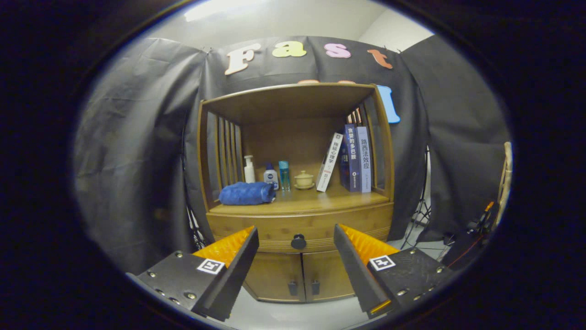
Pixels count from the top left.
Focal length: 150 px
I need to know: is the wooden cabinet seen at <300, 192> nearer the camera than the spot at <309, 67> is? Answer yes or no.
Yes.
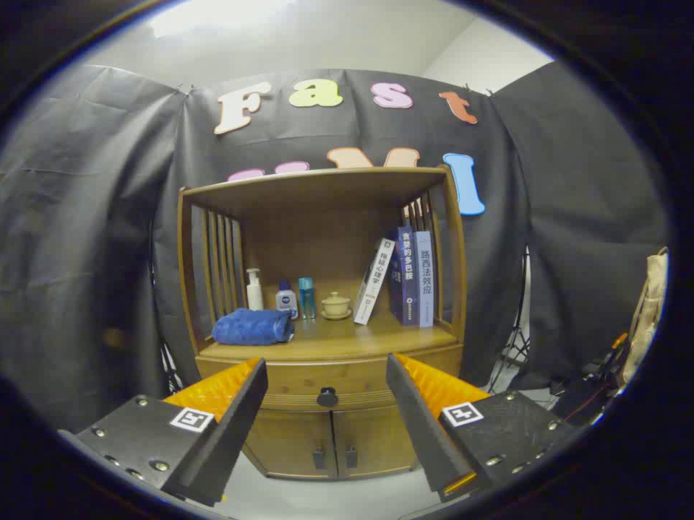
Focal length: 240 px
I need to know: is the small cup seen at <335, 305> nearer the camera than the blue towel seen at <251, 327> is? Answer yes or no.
No.
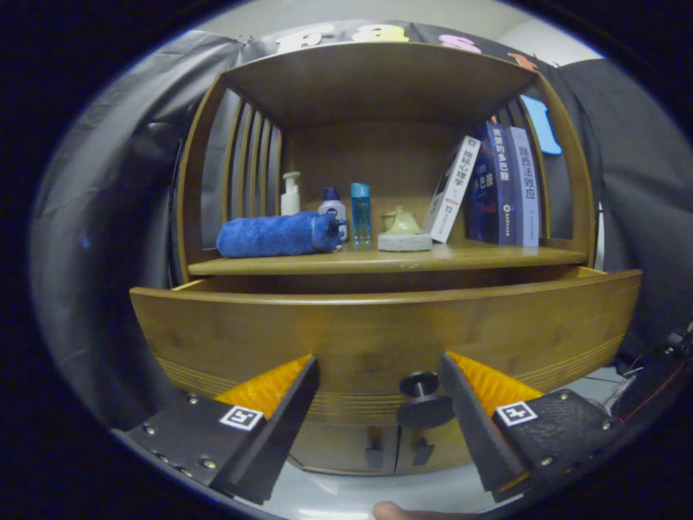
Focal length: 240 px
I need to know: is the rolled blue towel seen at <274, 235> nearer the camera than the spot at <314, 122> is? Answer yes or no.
Yes.
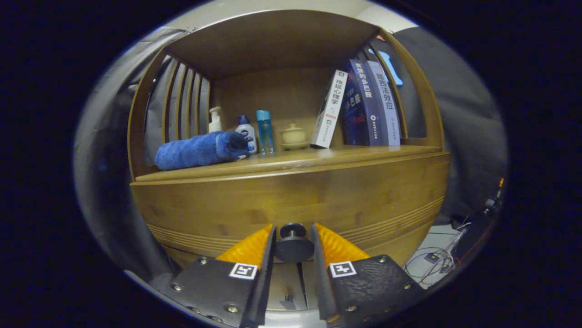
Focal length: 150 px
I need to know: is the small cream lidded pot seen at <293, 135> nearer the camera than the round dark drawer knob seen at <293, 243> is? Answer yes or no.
No.
